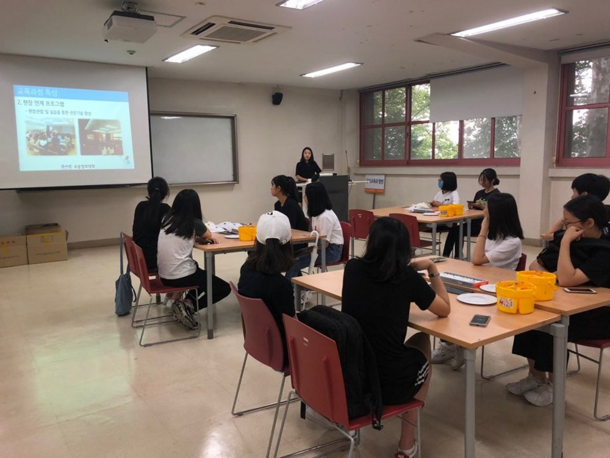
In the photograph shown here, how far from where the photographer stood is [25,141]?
6.47 metres

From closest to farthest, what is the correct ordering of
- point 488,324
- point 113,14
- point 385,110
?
point 488,324 < point 113,14 < point 385,110

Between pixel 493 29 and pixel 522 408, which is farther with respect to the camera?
pixel 493 29

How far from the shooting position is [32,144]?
21.4 feet

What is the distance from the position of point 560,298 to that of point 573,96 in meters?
5.67

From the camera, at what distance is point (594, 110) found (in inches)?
256

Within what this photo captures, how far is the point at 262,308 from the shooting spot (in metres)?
2.11

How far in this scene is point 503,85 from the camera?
24.0ft

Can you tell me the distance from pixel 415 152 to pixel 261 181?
298 centimetres

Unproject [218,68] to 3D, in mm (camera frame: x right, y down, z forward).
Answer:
(-1319, -2435, 7203)

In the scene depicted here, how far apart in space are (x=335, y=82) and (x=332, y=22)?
3888 millimetres

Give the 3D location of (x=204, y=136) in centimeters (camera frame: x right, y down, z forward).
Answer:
(-177, -162, 834)

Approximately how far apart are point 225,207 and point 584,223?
22.9 feet

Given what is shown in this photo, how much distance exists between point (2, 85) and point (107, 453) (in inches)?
225

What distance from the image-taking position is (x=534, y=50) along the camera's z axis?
643cm

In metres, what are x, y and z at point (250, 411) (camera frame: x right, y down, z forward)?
(-0.30, 1.00, 2.60)

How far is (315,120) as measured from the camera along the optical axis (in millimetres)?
9656

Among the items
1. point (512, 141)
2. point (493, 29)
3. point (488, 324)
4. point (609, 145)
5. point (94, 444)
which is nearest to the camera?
point (488, 324)

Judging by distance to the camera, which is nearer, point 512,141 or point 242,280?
point 242,280

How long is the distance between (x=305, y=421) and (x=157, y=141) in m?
6.42

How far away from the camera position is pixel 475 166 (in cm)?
796

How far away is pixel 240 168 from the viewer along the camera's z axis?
8805 millimetres

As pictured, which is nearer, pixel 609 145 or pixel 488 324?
pixel 488 324
